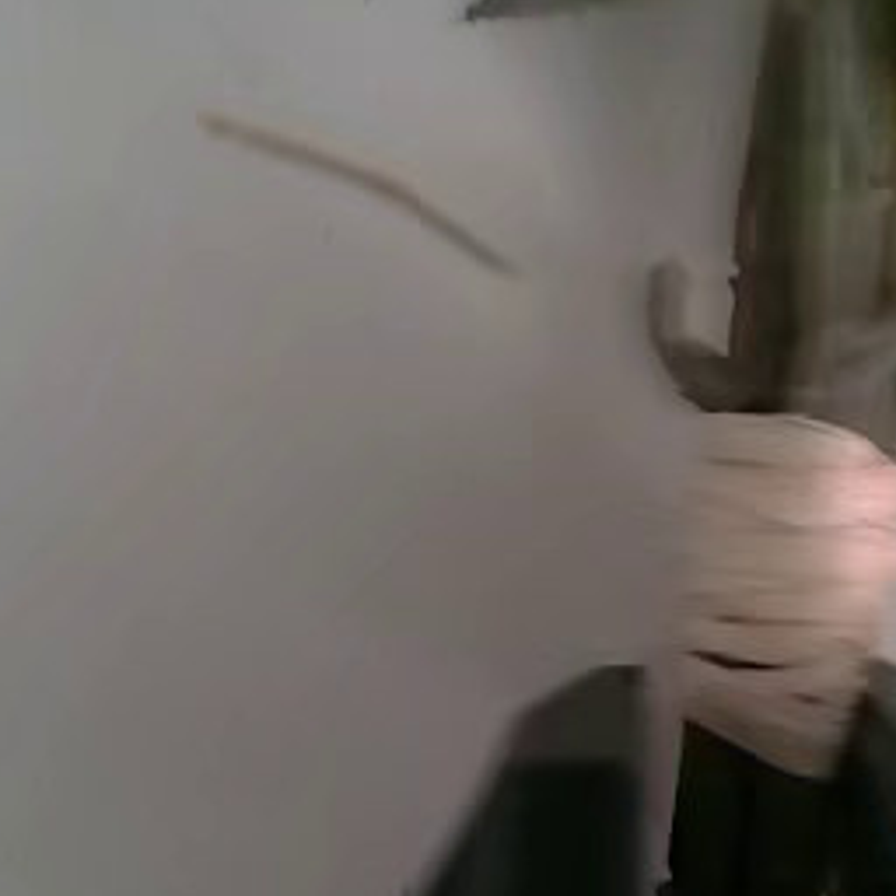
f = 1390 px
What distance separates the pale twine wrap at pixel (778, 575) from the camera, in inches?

~3.4 inches

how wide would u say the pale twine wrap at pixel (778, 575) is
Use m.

~0.013 metres

